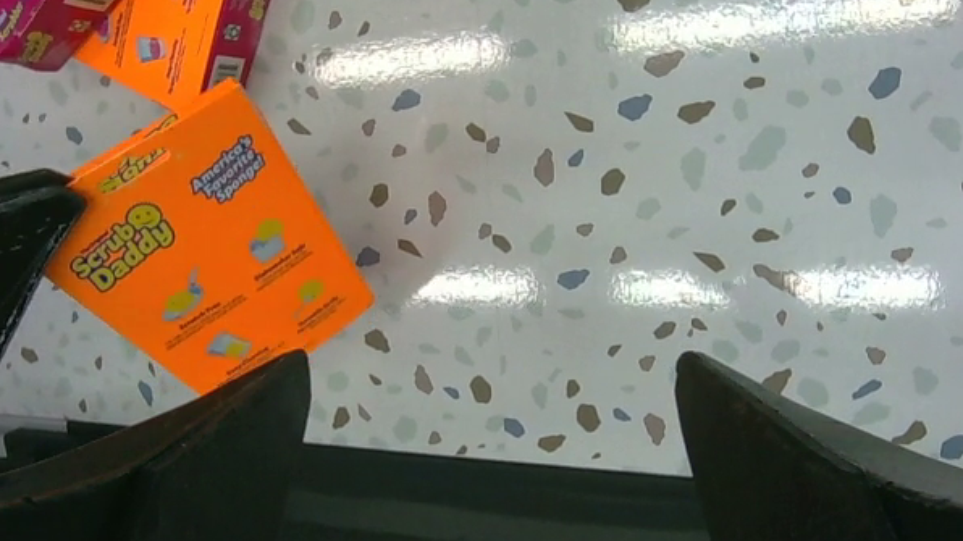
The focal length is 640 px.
(1) Moving the held pack at x=212, y=259 away from the photo's centre by pushing: which side is the pusher on, right or left?
Solution: right
(2) Turned upside down, would this picture show the held pack at x=212, y=259 on the gripper's left?
Solution: no
